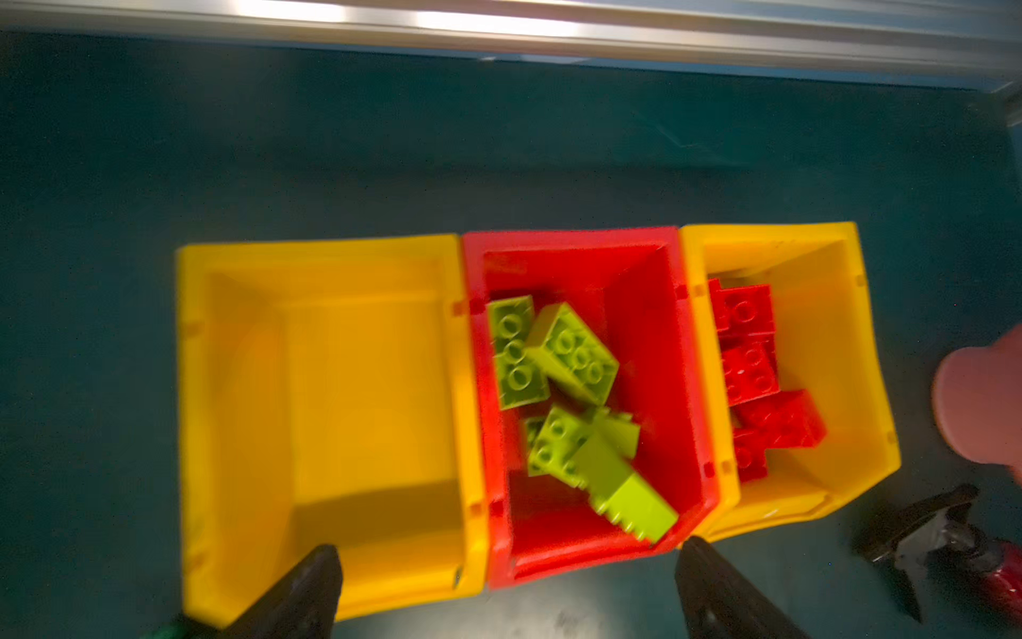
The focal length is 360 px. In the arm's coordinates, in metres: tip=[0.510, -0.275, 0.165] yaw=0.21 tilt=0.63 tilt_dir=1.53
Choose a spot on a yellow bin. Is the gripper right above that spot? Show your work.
Yellow bin: at (331, 416)
Spot straight below the gripper: (475, 481)
Gap right in the image ≈ -0.083 m
Gap up in the image ≈ 0.024 m
Image right, in the arm's axes = (cos(yaw), sin(yaw)) = (cos(0.21), sin(0.21)) = (0.978, 0.208)
Image up, in the arm's axes = (-sin(yaw), cos(yaw)) = (-0.208, 0.978)
Move = gap right * image right + gap up * image up = -0.083 * (0.978, 0.208) + 0.024 * (-0.208, 0.978) = (-0.086, 0.006) m
Goal = tip + move = (0.510, -0.275) + (-0.086, 0.006) = (0.424, -0.269) m
Length of the move = sqrt((-0.086)^2 + 0.006^2) = 0.086 m
Lined up (within 0.02 m)? 0.086 >= 0.02, so no
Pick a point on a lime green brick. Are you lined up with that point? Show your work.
Lime green brick: at (566, 349)
Spot straight below the gripper: (475, 481)
Gap right in the image ≈ 0.058 m
Gap up in the image ≈ 0.060 m
Image right, in the arm's axes = (cos(yaw), sin(yaw)) = (cos(0.21), sin(0.21)) = (0.978, 0.208)
Image up, in the arm's axes = (-sin(yaw), cos(yaw)) = (-0.208, 0.978)
Move = gap right * image right + gap up * image up = 0.058 * (0.978, 0.208) + 0.060 * (-0.208, 0.978) = (0.044, 0.071) m
Goal = tip + move = (0.510, -0.275) + (0.044, 0.071) = (0.554, -0.204) m
Length of the move = sqrt(0.044^2 + 0.071^2) = 0.084 m
Lined up (within 0.02 m)? 0.084 >= 0.02, so no
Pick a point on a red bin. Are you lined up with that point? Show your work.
Red bin: at (615, 273)
Spot straight below the gripper: (475, 481)
Gap right in the image ≈ 0.098 m
Gap up in the image ≈ 0.109 m
Image right, in the arm's axes = (cos(yaw), sin(yaw)) = (cos(0.21), sin(0.21)) = (0.978, 0.208)
Image up, in the arm's axes = (-sin(yaw), cos(yaw)) = (-0.208, 0.978)
Move = gap right * image right + gap up * image up = 0.098 * (0.978, 0.208) + 0.109 * (-0.208, 0.978) = (0.073, 0.127) m
Goal = tip + move = (0.510, -0.275) + (0.073, 0.127) = (0.583, -0.148) m
Length of the move = sqrt(0.073^2 + 0.127^2) = 0.146 m
Lined up (within 0.02 m)? 0.146 >= 0.02, so no
